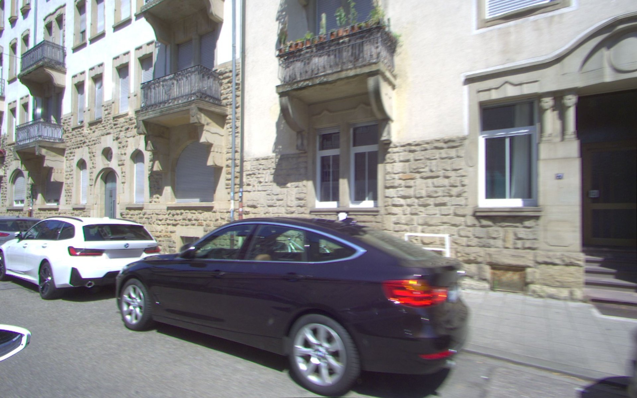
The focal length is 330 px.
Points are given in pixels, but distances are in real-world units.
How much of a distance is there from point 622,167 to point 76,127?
19769mm

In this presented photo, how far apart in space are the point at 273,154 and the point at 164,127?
15.9 feet

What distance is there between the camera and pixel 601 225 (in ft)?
23.1

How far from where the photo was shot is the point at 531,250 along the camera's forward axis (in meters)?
6.00

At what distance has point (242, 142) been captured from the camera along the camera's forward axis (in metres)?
9.62

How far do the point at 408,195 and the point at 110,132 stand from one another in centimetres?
1284

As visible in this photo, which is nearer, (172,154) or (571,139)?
(571,139)

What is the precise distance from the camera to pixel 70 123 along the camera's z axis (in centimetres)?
1561

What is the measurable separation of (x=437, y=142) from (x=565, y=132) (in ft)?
7.21

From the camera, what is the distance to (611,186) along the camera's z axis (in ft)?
22.8

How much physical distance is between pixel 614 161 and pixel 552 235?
2839mm

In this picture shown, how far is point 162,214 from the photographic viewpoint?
11677mm

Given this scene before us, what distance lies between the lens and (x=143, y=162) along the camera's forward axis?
1287 centimetres

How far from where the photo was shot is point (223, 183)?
33.4 ft

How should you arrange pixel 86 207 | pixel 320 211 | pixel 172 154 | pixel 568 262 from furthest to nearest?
pixel 86 207, pixel 172 154, pixel 320 211, pixel 568 262

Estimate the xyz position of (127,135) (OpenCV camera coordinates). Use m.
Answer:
(-7.65, -2.67, 13.02)

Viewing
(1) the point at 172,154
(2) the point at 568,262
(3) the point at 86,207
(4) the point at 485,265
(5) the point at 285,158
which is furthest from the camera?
(3) the point at 86,207

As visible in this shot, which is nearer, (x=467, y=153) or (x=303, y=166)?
(x=467, y=153)

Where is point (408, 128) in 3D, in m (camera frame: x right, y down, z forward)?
(1.99, -1.64, 7.22)

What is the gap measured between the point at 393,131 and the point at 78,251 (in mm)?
6577

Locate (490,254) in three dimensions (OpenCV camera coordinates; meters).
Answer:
(3.32, 0.91, 6.29)

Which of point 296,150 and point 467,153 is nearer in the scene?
point 467,153

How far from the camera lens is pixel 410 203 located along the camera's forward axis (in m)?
7.14
